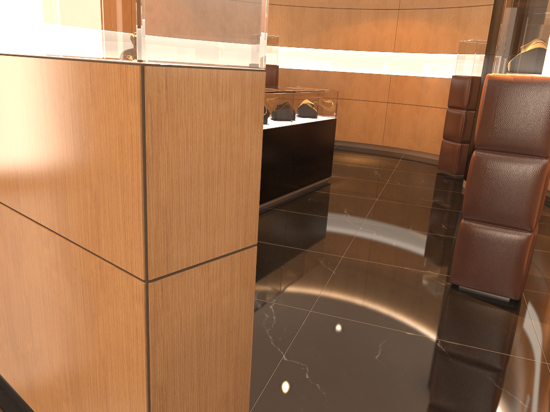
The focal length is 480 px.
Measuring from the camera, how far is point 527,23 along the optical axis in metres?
2.88

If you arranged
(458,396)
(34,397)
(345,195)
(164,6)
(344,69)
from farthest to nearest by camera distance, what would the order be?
(344,69) → (345,195) → (458,396) → (34,397) → (164,6)

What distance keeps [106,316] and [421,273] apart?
2.84m

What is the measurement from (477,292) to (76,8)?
3157 millimetres

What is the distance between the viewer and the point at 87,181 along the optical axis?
1.27 metres

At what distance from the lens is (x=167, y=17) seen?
105cm

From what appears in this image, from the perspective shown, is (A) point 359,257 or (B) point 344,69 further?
(B) point 344,69

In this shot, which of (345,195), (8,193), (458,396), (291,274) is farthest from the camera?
(345,195)

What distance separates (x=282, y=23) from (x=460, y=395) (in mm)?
8191

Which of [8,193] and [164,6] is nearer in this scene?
[164,6]

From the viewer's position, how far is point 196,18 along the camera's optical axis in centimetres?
111

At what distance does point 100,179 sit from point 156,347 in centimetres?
46

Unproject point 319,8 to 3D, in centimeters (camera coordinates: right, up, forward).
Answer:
(86, 376, 908)

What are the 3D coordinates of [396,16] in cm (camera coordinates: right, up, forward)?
(221, 346, 870)

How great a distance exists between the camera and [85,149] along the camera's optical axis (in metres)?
1.25

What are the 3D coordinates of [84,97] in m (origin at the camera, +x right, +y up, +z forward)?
(-0.48, 0.27, 1.20)

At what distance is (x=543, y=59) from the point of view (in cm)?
288

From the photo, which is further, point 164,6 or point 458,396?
point 458,396

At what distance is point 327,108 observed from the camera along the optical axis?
6.08 m

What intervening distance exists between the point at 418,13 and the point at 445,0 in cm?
50

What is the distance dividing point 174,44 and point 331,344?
2.01 meters

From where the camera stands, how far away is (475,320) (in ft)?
9.85

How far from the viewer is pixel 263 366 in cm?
242
